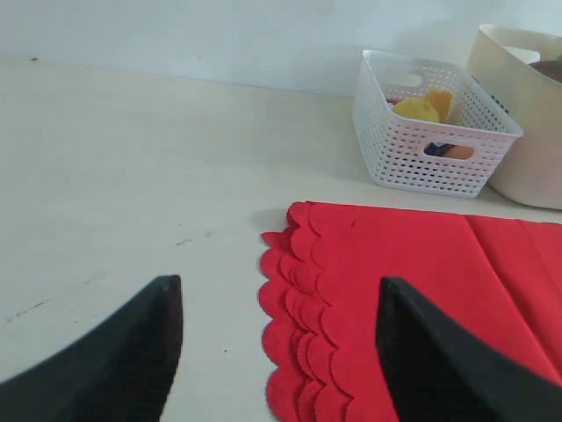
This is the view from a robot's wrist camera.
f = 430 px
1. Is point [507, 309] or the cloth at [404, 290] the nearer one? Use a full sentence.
Between point [507, 309] and the cloth at [404, 290], the one that comes first in depth is the cloth at [404, 290].
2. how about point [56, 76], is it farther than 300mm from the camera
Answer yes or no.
Yes.
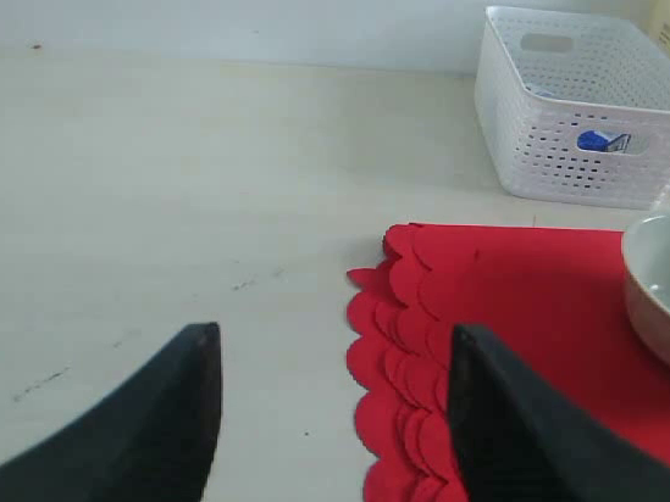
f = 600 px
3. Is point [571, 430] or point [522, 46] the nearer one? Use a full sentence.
Between point [571, 430] and point [522, 46], the one that comes first in depth is point [571, 430].
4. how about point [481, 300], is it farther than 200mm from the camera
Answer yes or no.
Yes.
